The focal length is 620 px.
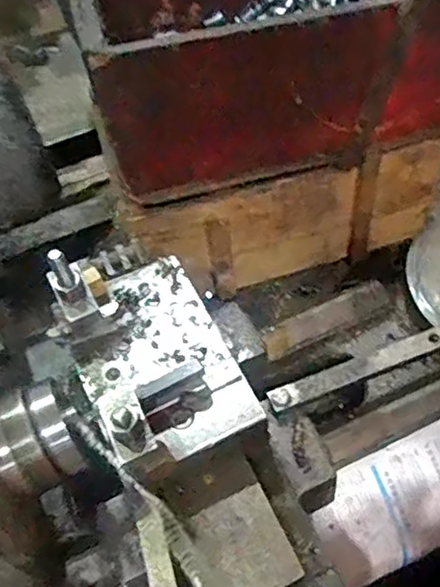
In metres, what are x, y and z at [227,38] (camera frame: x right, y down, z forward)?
(0.007, -0.206, 0.526)

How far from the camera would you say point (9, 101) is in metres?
0.620

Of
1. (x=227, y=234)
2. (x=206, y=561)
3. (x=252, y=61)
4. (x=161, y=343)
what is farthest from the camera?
(x=227, y=234)

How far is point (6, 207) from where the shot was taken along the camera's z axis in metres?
0.636

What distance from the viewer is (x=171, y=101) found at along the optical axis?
1.835 ft

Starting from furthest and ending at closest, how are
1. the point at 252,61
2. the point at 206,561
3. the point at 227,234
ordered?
the point at 227,234 → the point at 252,61 → the point at 206,561

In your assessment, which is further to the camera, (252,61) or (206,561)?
(252,61)

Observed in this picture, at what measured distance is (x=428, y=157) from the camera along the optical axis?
2.230 feet

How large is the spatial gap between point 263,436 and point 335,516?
136 millimetres

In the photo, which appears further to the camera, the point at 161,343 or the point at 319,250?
the point at 319,250

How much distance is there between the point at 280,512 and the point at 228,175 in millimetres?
336

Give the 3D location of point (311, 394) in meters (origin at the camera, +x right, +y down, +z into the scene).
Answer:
(0.076, 0.084, 0.502)

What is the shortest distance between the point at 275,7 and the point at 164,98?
0.241m

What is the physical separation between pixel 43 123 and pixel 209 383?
72.7 centimetres

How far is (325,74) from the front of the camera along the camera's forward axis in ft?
1.875

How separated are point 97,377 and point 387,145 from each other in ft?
1.263

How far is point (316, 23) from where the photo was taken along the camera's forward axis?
1.745 ft

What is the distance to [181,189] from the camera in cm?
62.7

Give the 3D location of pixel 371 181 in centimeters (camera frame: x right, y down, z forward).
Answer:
(16.8, -12.2, 68.3)

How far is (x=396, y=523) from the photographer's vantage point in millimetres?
562

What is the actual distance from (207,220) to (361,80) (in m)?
0.204

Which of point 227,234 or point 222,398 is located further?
point 227,234

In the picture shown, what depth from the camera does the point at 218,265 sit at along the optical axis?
716 mm
